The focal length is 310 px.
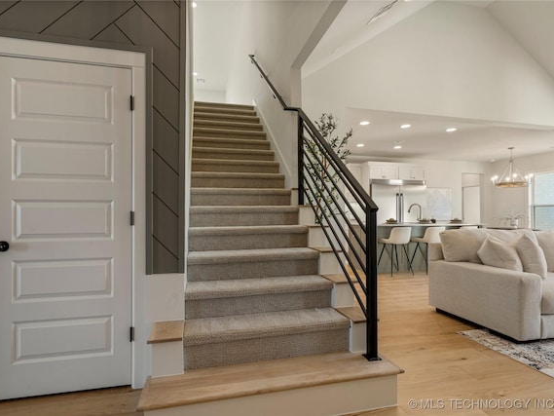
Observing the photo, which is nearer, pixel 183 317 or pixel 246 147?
pixel 183 317

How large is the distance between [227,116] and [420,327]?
12.4ft

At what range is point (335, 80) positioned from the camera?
12.8ft

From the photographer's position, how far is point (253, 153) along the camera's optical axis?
3906 millimetres

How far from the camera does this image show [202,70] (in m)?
7.50

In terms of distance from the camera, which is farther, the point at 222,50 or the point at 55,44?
the point at 222,50

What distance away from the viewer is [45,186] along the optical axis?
1858 millimetres

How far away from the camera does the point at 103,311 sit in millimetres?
1936

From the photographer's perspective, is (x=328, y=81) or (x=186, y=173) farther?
(x=328, y=81)

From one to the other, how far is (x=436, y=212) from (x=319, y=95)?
6148mm

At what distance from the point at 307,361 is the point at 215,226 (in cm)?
137

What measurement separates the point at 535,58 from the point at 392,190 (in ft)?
12.2

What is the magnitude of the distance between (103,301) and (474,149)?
26.1ft

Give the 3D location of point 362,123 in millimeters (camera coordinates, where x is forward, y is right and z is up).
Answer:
(4874, 1336, 1323)

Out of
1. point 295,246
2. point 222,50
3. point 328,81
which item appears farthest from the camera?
point 222,50

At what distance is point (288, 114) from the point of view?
11.3ft

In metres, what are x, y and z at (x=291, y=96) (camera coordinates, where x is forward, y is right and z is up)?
(3.38, 0.16, 1.21)

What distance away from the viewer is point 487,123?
4.62 metres

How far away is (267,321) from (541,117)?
5458 millimetres

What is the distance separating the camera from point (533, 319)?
8.49 ft

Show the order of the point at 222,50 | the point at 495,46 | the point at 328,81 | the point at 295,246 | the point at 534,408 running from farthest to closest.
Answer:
the point at 222,50 > the point at 495,46 > the point at 328,81 > the point at 295,246 > the point at 534,408

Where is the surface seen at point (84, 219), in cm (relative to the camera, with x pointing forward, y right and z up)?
(191, -119, -7)

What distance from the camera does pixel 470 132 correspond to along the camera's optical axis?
18.7ft
